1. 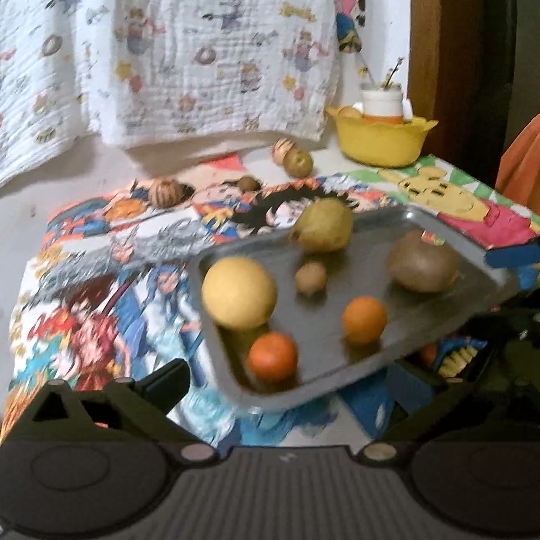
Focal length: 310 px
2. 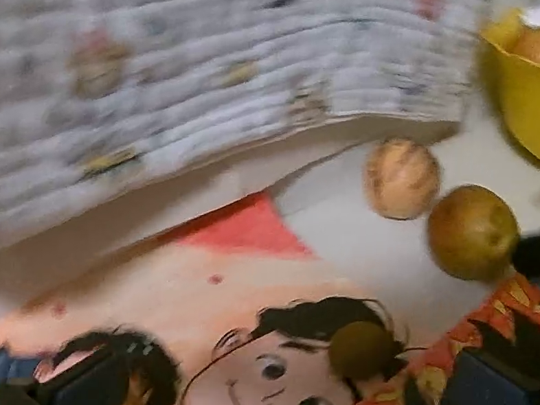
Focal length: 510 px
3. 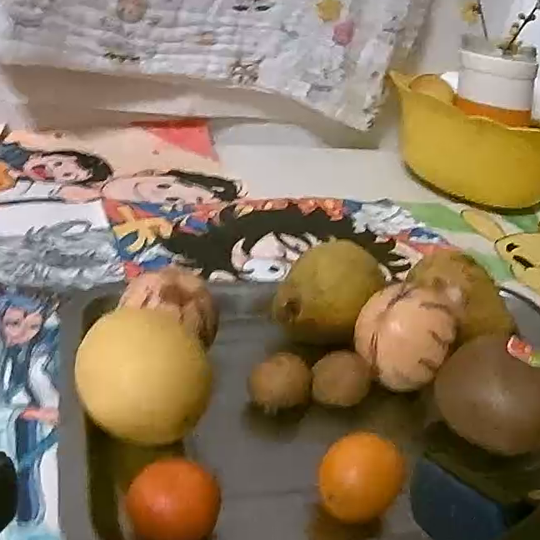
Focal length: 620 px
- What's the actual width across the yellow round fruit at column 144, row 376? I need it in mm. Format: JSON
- {"result_mm": 56}
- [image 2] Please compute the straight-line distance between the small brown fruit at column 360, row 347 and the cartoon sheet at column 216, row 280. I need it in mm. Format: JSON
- {"result_mm": 106}
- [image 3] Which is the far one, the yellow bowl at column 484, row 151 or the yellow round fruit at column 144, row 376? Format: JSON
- {"result": "yellow bowl"}
